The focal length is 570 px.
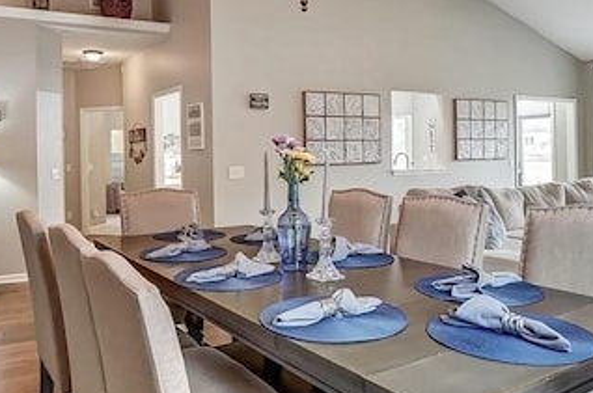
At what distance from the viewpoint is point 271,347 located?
58.7 inches

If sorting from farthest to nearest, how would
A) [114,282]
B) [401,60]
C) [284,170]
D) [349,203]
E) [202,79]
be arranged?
1. [401,60]
2. [202,79]
3. [349,203]
4. [284,170]
5. [114,282]

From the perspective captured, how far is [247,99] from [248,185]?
810mm

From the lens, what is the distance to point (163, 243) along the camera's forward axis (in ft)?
9.27

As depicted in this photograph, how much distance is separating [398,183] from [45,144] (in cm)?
374

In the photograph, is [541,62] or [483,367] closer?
[483,367]

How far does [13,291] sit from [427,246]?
410cm

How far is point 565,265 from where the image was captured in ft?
6.81

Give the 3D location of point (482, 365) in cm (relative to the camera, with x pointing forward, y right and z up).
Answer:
(125, 39, -35)

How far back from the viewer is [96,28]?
5607 mm

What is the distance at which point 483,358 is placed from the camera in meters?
1.29

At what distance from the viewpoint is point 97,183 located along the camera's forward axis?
8577mm

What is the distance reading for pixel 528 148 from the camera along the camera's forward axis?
338 inches

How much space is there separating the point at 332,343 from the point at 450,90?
5833 mm

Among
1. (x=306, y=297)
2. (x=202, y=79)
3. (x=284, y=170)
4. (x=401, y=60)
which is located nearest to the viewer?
(x=306, y=297)

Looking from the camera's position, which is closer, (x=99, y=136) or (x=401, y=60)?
(x=401, y=60)

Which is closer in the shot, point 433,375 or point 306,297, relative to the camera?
point 433,375

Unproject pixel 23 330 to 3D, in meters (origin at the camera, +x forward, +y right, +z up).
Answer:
(4.03, -1.93, -0.93)

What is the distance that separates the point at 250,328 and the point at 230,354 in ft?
2.82

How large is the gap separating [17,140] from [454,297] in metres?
4.92

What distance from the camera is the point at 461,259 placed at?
2469 mm

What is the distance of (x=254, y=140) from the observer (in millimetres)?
5343

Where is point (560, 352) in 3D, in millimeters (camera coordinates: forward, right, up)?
(1307, 575, -337)
